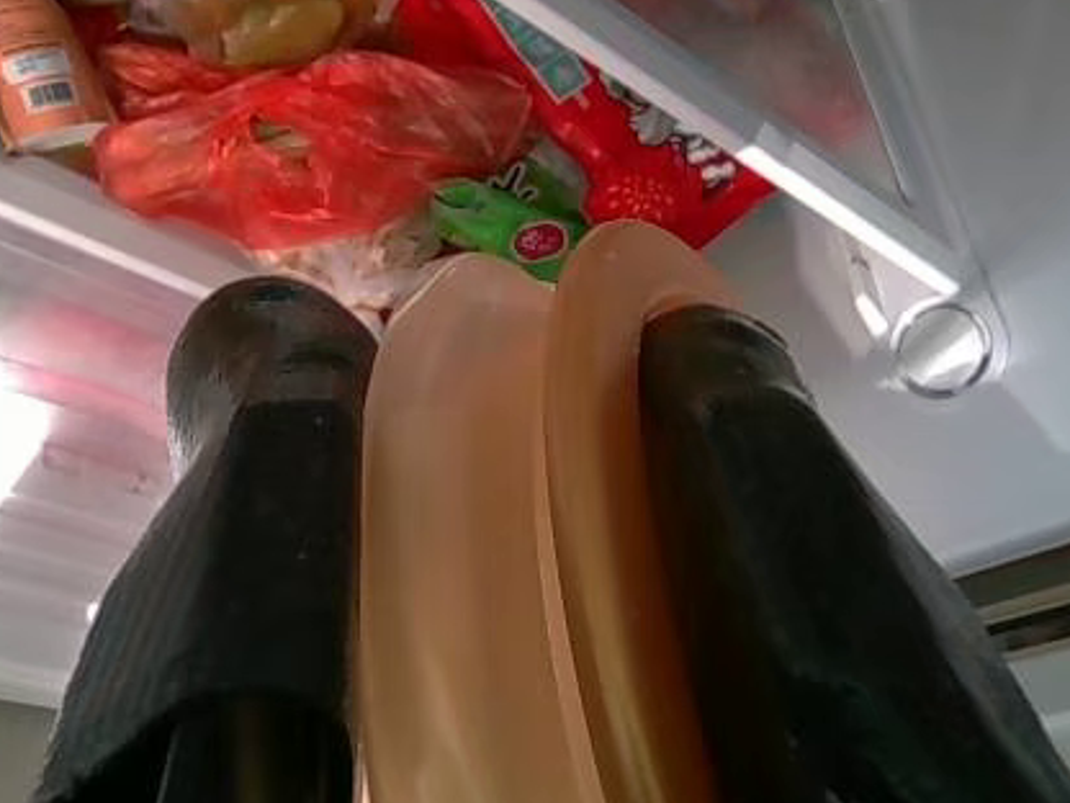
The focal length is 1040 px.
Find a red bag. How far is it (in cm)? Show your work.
Position in the image: (325, 150)
Edges: (96, 143), (512, 156)
Apparent span = √((512 − 96)² + (156 − 143)²) = 416 px
True span ≈ 18.3 cm
Distance = focal length × true span / apparent span = 1040 × 18.3 / 416 = 45.8 cm
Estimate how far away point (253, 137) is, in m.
0.448
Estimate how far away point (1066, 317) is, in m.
0.436
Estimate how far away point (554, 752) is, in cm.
6.3
